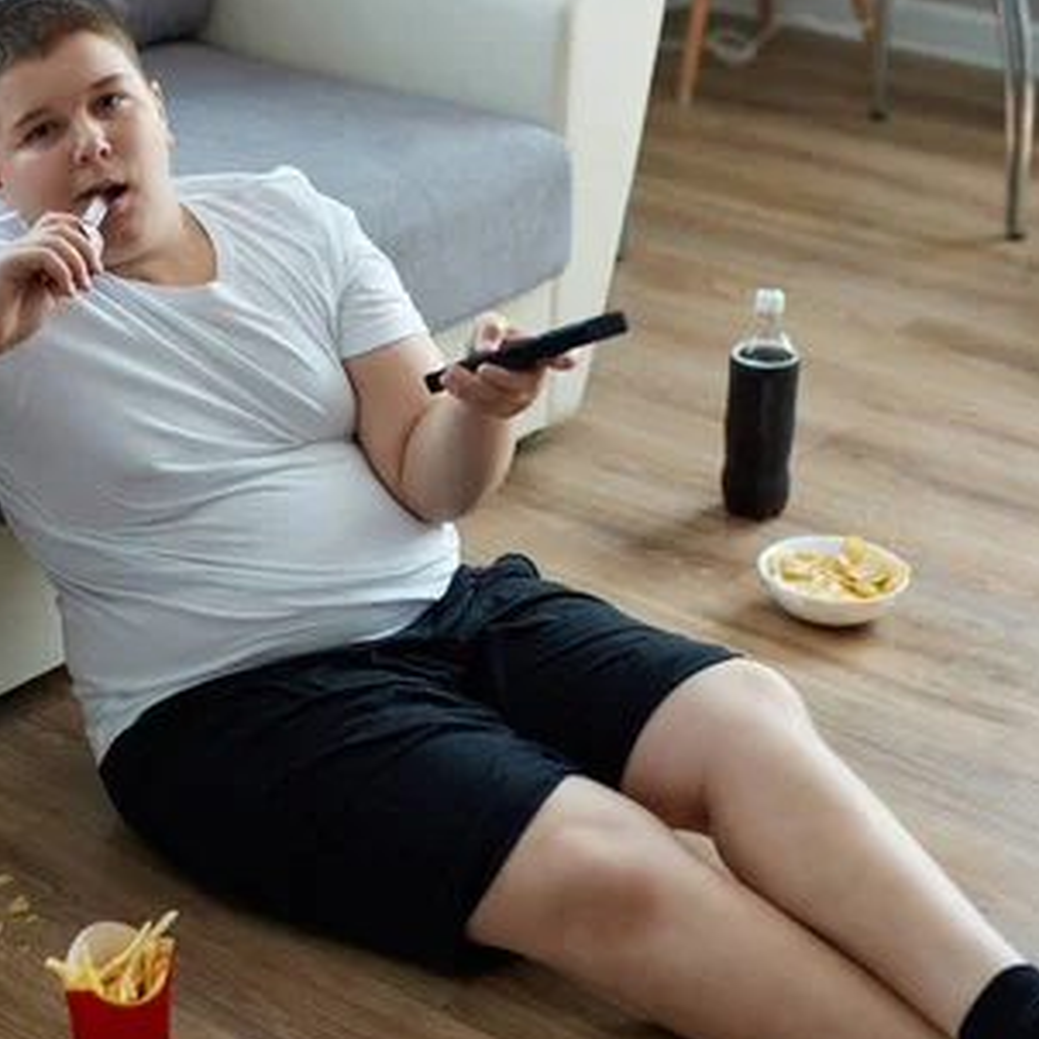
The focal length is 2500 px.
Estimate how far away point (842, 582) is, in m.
2.429
